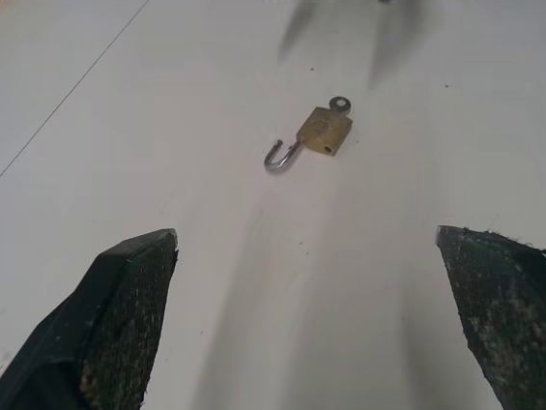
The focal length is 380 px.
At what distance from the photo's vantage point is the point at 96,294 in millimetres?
65

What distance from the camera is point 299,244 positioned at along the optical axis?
18.5cm

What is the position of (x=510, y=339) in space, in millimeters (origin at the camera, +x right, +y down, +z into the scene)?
(45, 26, 71)

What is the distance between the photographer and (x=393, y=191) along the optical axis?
18.6cm

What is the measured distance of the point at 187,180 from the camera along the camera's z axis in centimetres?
22.9

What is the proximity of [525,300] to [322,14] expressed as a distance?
0.274 meters

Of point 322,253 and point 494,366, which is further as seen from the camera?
point 322,253

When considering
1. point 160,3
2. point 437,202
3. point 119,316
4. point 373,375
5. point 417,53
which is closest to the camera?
point 119,316

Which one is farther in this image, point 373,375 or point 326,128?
point 326,128

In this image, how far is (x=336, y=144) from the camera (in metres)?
0.208

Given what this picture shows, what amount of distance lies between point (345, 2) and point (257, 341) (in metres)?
0.257

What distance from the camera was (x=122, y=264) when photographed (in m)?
0.072

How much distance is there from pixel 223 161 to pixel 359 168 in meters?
0.081

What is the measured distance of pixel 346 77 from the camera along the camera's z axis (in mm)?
242

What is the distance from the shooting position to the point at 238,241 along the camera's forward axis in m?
0.195

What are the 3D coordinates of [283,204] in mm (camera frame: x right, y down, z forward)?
(5, 0, 200)

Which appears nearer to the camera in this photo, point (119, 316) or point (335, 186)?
point (119, 316)

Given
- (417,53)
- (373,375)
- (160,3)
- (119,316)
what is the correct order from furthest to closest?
(160,3), (417,53), (373,375), (119,316)

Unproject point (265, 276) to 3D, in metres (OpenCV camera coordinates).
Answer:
(-0.004, 0.034, 0.180)

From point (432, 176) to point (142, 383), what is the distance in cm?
15.8

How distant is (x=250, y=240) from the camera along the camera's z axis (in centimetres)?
19.3

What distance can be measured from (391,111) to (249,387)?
0.161 metres
